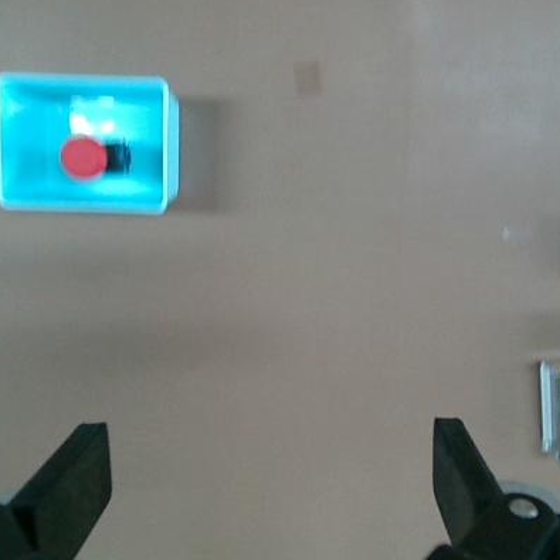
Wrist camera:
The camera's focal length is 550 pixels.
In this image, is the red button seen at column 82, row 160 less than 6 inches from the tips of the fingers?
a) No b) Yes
a
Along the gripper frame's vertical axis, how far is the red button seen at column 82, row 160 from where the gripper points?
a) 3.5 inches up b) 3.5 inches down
a
